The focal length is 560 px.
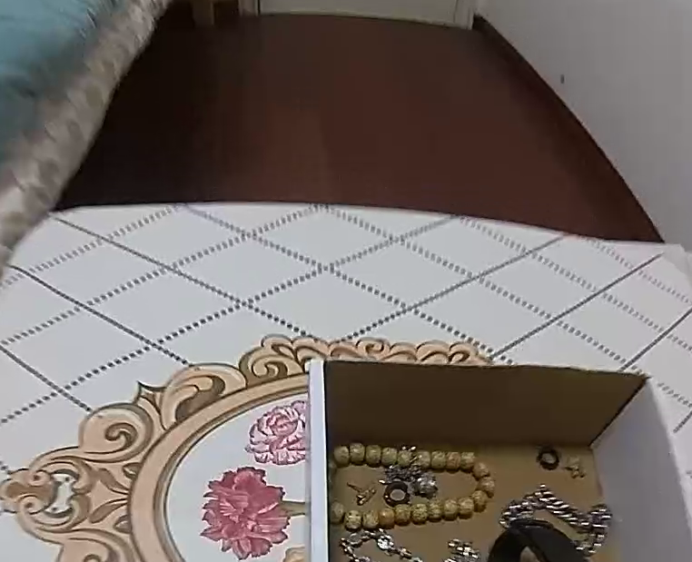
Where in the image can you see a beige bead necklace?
(447, 511)

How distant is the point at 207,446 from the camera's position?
0.28 meters

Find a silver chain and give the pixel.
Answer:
(557, 517)

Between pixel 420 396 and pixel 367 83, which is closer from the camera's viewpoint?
pixel 420 396

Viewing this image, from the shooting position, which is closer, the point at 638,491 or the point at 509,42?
the point at 638,491

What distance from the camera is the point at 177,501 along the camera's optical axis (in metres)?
0.25

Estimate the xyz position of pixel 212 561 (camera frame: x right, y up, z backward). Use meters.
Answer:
(-0.061, -0.130, -0.231)

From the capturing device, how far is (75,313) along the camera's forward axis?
33.1 cm

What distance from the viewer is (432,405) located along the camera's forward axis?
0.26 m

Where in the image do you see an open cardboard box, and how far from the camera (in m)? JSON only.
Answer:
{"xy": [657, 486], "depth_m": 0.234}

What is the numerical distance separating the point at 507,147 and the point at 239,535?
139.5 cm

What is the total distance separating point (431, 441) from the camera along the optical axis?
28.4 cm

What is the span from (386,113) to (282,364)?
129.3 cm

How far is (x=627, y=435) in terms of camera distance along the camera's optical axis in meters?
0.27

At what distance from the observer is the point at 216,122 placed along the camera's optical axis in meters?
1.38

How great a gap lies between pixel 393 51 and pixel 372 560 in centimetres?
187.7

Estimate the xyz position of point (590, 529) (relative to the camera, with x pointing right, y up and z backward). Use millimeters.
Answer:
(139, -124, -261)

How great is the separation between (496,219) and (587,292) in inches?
33.00

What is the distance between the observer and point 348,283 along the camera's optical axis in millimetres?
372

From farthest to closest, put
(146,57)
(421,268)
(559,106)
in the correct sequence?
(146,57) → (559,106) → (421,268)
